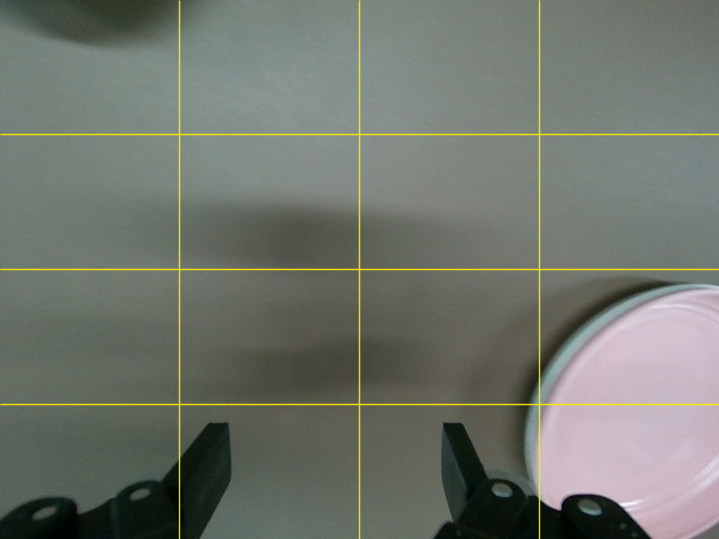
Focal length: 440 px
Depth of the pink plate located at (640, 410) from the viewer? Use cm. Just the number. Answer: 31.0
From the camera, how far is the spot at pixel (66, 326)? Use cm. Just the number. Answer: 24.6
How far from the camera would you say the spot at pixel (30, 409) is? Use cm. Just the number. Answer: 25.5
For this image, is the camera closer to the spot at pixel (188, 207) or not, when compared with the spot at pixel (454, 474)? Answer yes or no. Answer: No.
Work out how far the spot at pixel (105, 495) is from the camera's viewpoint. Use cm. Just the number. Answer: 27.6
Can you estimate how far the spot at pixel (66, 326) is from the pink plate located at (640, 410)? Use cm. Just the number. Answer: 38.0
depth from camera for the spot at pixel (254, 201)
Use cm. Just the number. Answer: 24.3
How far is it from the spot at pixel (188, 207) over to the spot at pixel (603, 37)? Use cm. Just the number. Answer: 25.5
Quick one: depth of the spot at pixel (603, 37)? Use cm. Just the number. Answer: 24.8
